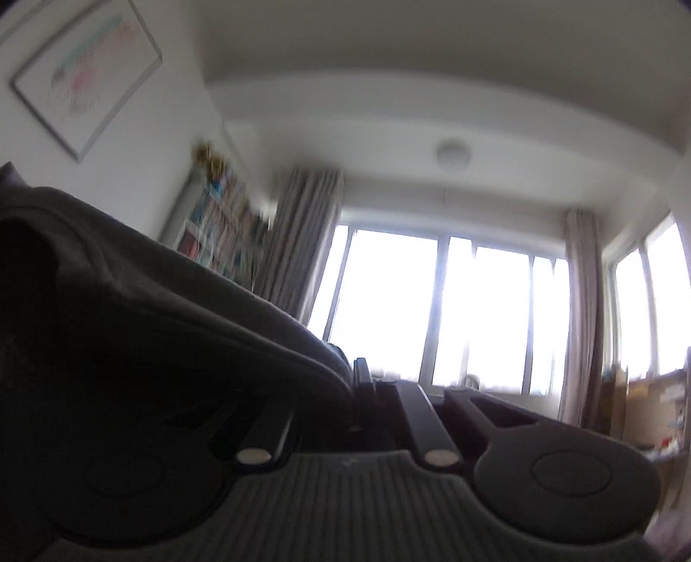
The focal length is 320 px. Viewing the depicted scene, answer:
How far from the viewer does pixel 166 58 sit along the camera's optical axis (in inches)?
49.53

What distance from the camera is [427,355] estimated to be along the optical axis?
88.04 inches

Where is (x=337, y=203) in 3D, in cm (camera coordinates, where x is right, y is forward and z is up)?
(-8.4, 263.5, 69.6)

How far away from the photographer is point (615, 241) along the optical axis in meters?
1.85

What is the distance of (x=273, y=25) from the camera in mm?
1473

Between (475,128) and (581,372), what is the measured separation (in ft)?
5.73

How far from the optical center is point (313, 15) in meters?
1.39

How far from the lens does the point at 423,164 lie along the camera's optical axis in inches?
93.57

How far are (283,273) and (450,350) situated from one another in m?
1.37

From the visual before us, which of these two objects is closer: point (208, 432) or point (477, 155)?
point (208, 432)

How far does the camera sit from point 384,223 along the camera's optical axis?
8.869ft

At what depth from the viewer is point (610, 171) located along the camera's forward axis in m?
1.68

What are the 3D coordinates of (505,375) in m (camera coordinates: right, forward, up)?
(1.151, 2.077, -0.651)

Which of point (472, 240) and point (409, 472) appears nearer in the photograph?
point (409, 472)

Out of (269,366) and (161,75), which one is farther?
(161,75)

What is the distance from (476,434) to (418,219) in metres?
2.63

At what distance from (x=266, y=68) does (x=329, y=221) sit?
129.5 centimetres

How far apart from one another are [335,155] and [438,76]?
1239 mm

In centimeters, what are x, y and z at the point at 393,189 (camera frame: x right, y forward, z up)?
(39.6, 264.8, 82.9)

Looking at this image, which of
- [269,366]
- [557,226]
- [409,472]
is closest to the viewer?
[409,472]

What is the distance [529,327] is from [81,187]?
292.0 centimetres

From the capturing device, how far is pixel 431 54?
1.48 meters

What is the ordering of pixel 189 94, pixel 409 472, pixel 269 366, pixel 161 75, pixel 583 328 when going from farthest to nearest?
pixel 583 328 > pixel 189 94 > pixel 161 75 > pixel 269 366 > pixel 409 472
